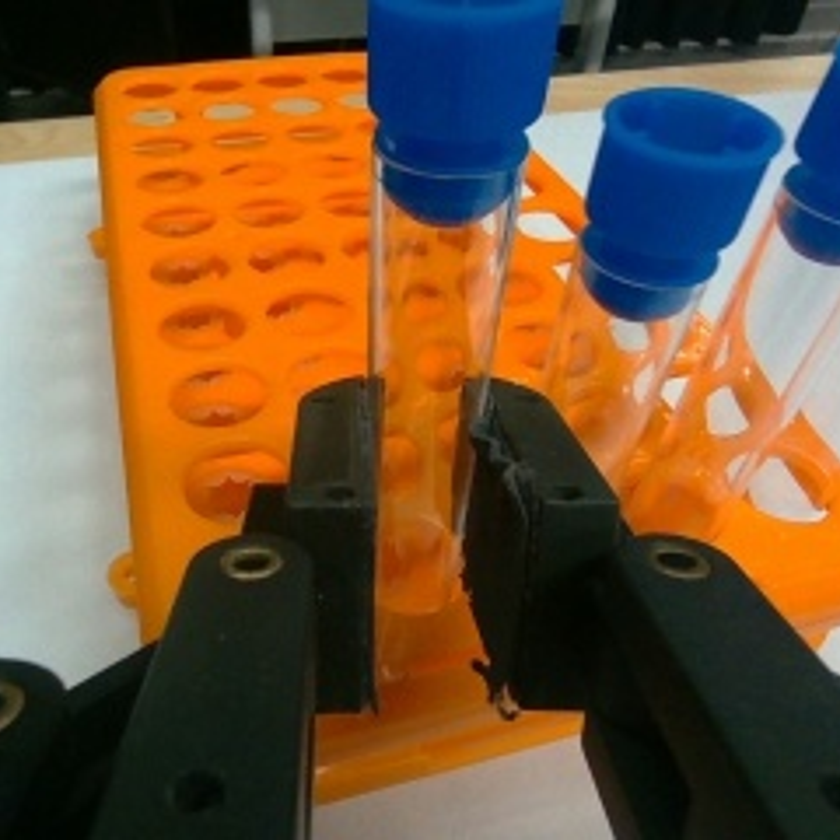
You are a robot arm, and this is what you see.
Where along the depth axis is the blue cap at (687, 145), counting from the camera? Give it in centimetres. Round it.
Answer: 7 cm
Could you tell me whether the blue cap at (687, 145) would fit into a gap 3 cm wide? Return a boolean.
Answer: true
